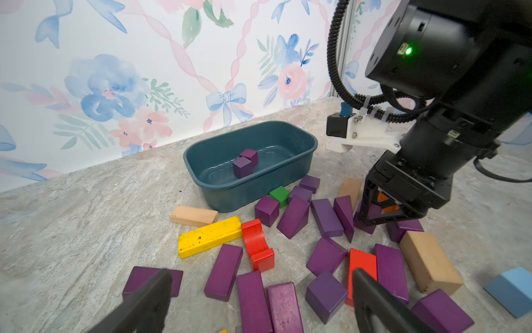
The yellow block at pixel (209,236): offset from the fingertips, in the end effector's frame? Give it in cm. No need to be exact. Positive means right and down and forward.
(-7, 11, 13)
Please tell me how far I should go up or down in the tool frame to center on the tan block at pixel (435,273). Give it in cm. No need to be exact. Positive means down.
9
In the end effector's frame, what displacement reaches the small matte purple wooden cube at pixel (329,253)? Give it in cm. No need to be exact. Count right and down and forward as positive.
(8, 10, 10)
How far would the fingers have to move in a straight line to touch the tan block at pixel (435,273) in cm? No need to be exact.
22
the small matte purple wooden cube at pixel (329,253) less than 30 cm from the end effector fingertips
Yes
